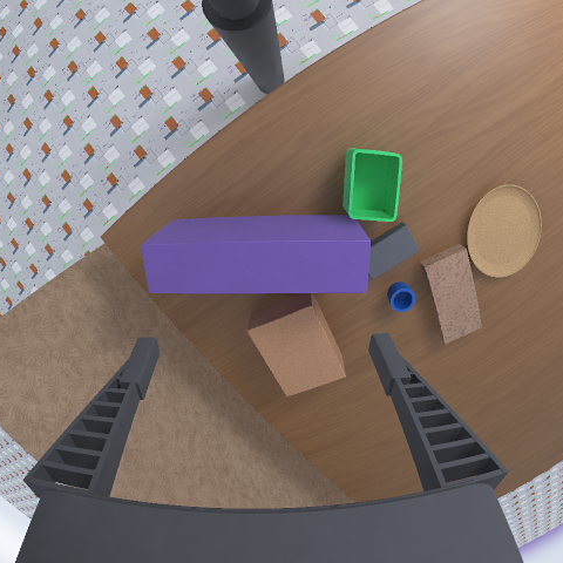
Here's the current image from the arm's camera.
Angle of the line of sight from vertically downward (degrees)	24
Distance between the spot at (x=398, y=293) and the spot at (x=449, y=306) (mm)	85
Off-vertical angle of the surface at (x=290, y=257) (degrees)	90
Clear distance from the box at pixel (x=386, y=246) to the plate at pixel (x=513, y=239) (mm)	81
